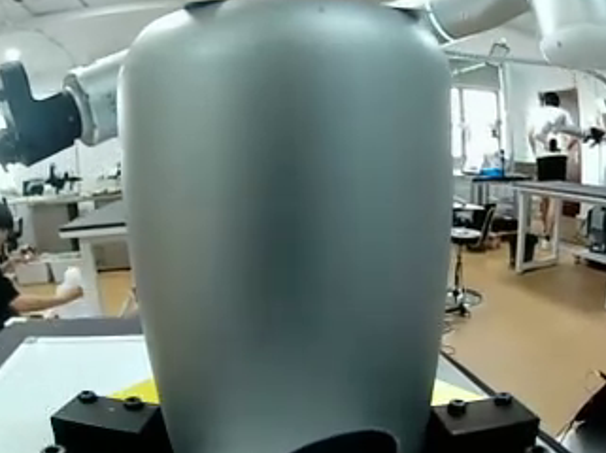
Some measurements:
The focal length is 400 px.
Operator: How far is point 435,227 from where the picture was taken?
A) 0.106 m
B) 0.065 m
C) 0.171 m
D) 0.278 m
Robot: B
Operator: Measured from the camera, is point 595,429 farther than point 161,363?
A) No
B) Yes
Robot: B
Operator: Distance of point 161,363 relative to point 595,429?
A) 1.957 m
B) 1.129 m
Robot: B
